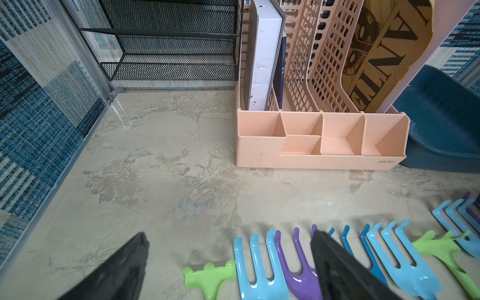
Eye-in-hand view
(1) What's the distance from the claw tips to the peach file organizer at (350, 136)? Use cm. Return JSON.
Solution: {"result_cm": 35.9}
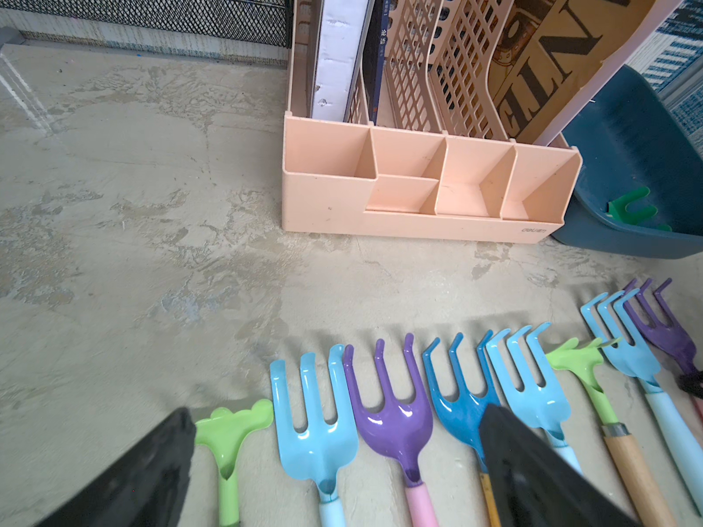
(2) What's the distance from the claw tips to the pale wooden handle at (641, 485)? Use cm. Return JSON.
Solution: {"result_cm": 33.8}
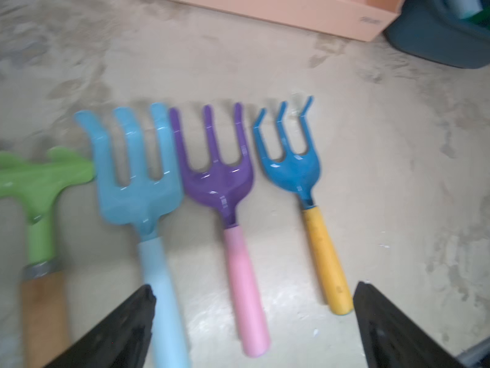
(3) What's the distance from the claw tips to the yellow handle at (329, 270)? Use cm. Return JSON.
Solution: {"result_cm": 13.3}
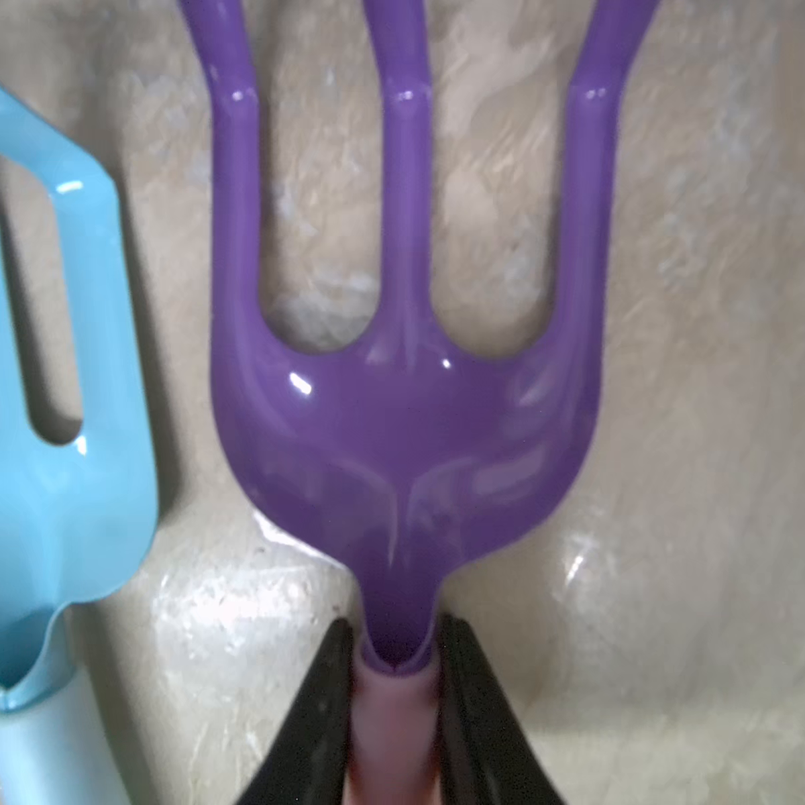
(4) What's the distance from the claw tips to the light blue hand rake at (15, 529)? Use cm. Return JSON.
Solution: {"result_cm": 8.7}
